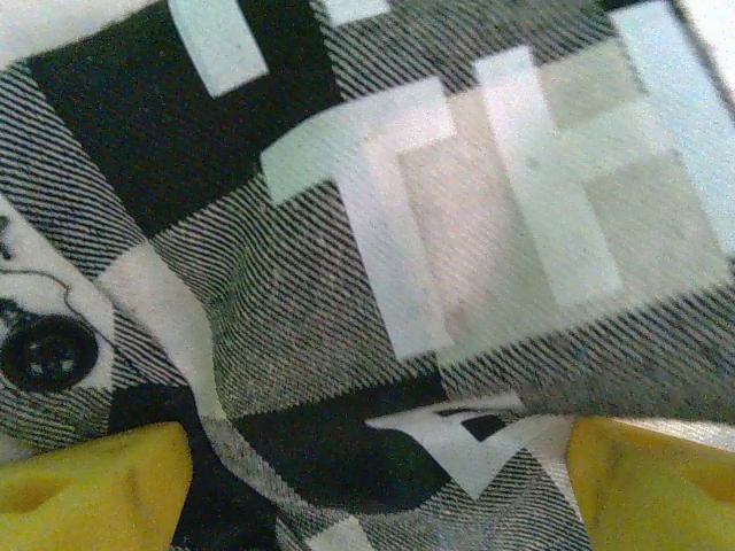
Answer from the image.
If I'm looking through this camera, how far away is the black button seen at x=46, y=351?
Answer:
8.0 centimeters
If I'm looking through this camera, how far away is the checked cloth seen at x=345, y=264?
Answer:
7.7 centimeters
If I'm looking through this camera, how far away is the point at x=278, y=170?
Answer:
7.7 centimeters
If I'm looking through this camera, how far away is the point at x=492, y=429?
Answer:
9.2 centimeters
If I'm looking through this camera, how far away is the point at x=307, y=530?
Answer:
9.6 centimeters
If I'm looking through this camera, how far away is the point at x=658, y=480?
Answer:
6.6 centimeters
